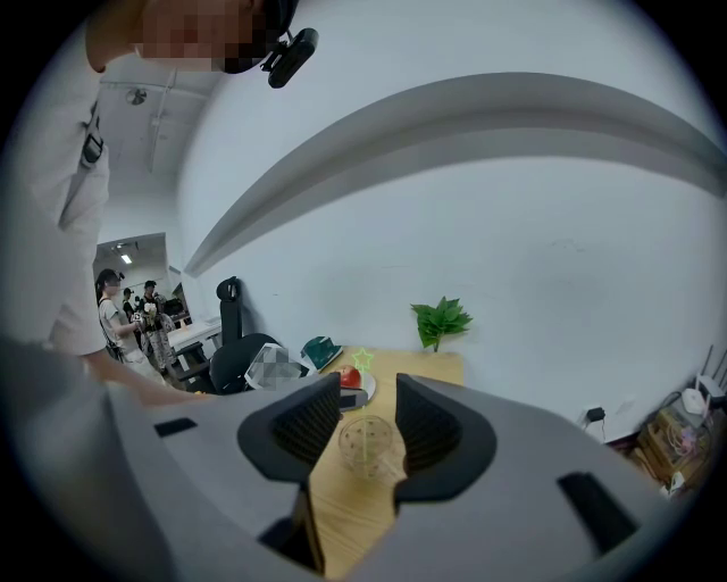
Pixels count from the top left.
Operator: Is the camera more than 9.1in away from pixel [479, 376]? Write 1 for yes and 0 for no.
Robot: 1
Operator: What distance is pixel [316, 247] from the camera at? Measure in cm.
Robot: Roughly 69.9cm.
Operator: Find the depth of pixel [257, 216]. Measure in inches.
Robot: Roughly 33.7in.
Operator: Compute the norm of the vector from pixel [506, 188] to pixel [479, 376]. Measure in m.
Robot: Roughly 0.610m.
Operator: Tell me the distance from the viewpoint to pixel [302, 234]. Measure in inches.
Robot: Roughly 28.3in.
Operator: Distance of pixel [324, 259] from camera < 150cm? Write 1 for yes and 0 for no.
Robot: 1
